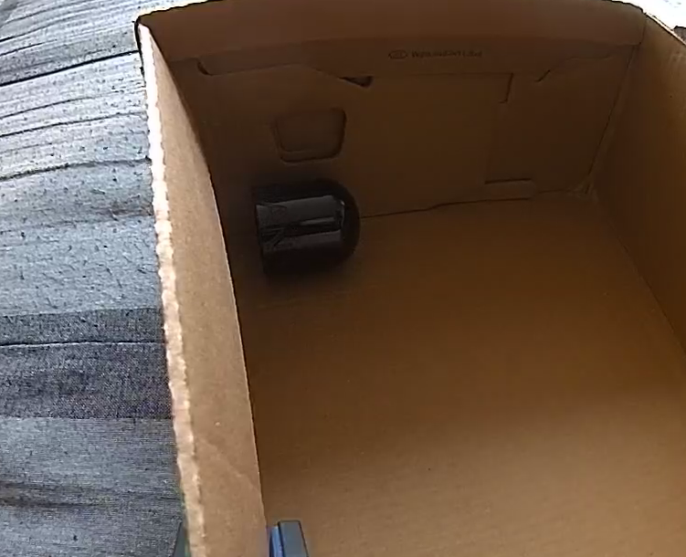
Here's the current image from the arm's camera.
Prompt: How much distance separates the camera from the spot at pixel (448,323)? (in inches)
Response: Roughly 9.1 in from the viewpoint.

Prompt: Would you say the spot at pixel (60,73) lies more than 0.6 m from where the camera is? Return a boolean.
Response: false

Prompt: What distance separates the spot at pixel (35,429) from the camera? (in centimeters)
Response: It's roughly 18.6 cm from the lens.

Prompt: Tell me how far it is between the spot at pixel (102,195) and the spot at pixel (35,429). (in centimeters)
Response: ~13.5 cm

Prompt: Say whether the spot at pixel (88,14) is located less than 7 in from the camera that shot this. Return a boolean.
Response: false

